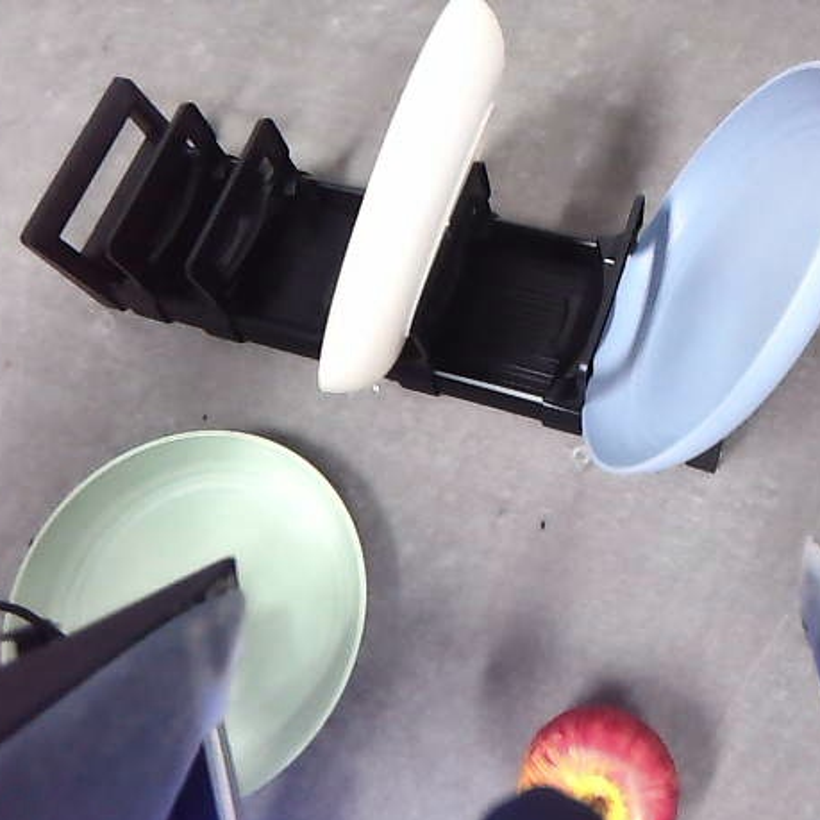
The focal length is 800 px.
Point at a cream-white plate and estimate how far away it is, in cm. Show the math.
Pixel: (413, 188)
Endpoints: (368, 182), (451, 214)
Apparent size = √((451 − 368)² + (214 − 182)²) = 89 px
True size ≈ 3.5 cm
Depth = focal length × true size ÷ apparent size = 800 × 3.5 ÷ 89 = 31.5 cm
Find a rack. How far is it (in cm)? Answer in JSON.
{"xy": [215, 234], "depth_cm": 44.6}
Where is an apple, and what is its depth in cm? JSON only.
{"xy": [601, 760], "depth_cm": 33.7}
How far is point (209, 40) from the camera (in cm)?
58.6
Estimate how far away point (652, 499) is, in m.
0.44
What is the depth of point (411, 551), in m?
0.44
